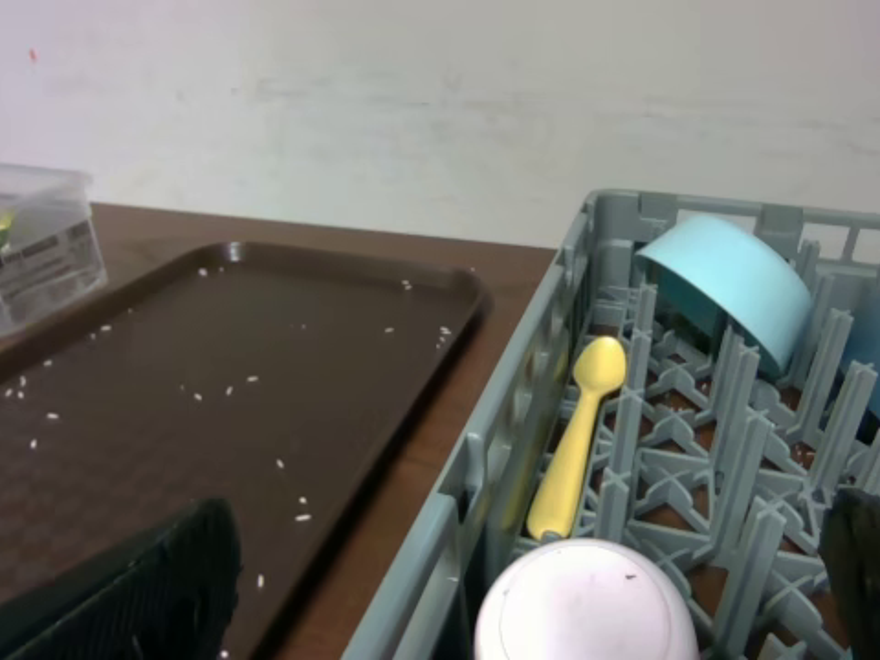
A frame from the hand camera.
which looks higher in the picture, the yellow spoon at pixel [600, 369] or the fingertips In the picture, the yellow spoon at pixel [600, 369] appears higher than the fingertips.
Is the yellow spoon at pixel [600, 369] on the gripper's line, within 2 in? no
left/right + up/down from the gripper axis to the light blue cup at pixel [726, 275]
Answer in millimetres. The gripper should go 116 mm right and 42 mm down.
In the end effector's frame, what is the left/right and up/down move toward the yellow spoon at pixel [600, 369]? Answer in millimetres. To center the yellow spoon at pixel [600, 369] on the tool axis, the gripper moves 50 mm right and 110 mm down.
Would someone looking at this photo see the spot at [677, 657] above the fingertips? No.
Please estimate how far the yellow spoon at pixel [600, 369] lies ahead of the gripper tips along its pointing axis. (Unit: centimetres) I'd say 26.1 cm.
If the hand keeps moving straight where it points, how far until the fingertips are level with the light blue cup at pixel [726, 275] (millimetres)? Around 247 mm forward.
